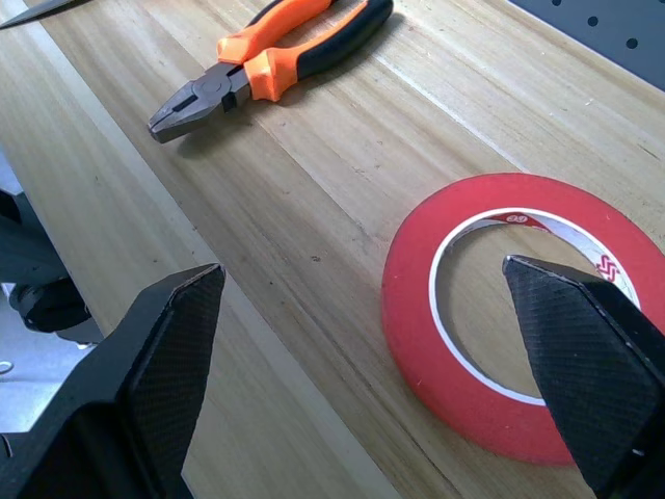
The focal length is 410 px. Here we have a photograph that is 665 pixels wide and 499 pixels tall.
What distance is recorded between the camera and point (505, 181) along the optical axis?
0.595 feet

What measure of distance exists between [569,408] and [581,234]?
0.117m

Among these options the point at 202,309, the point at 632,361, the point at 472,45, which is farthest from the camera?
the point at 472,45

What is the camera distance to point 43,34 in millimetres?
253

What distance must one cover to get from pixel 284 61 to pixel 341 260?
110mm

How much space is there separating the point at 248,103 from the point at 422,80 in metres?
0.096

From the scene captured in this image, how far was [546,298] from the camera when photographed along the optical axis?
0.084 m

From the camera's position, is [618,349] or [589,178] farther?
[589,178]

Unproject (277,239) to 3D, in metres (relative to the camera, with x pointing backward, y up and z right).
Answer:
(-0.179, 0.004, -0.022)

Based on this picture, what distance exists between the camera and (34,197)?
0.633ft

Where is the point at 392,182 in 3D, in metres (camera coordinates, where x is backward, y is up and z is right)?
(-0.193, 0.031, 0.031)

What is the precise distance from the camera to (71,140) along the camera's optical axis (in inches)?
8.24

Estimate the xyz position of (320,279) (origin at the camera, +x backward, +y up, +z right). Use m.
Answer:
(-0.170, -0.013, -0.003)

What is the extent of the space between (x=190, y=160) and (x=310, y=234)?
0.073m

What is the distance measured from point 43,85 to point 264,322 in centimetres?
19.7

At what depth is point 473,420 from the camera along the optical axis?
0.139 meters

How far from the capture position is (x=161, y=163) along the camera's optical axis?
20.0 centimetres

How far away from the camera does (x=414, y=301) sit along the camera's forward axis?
158 millimetres

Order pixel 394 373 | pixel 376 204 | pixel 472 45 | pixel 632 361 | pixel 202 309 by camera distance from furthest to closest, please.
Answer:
1. pixel 472 45
2. pixel 376 204
3. pixel 394 373
4. pixel 202 309
5. pixel 632 361

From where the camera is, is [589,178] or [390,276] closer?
[390,276]

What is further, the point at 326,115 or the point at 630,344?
the point at 326,115

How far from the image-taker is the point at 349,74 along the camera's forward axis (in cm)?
22.8

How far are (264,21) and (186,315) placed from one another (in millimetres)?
199
